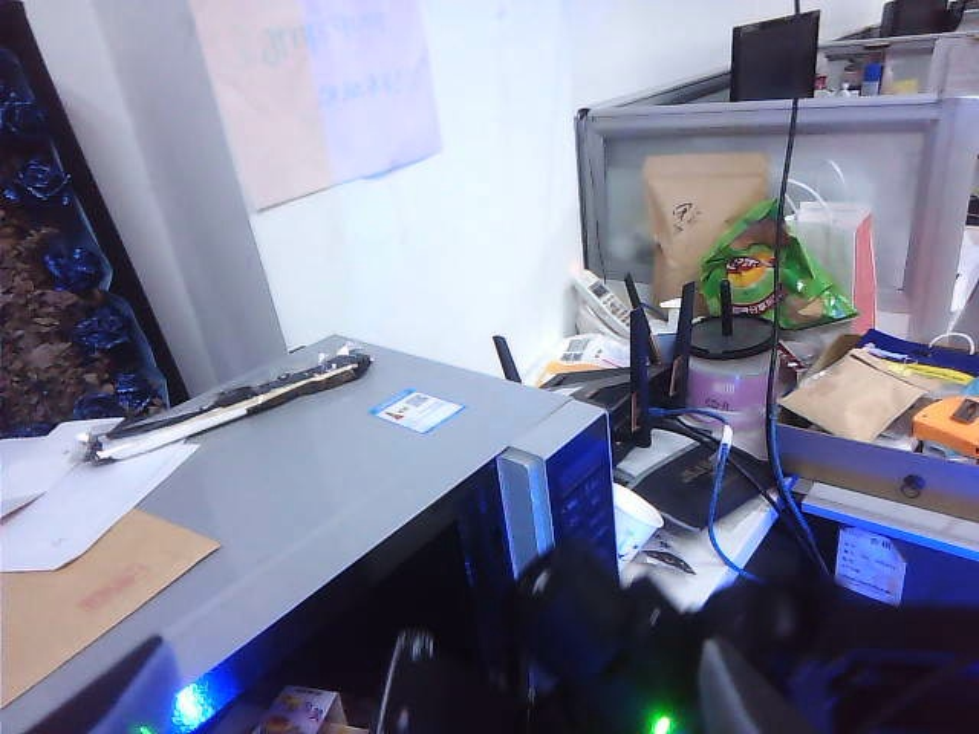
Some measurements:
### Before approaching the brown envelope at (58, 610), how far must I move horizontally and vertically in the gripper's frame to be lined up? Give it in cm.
left: 22.7 and down: 21.0

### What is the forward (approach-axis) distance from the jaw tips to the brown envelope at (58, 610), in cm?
19.3

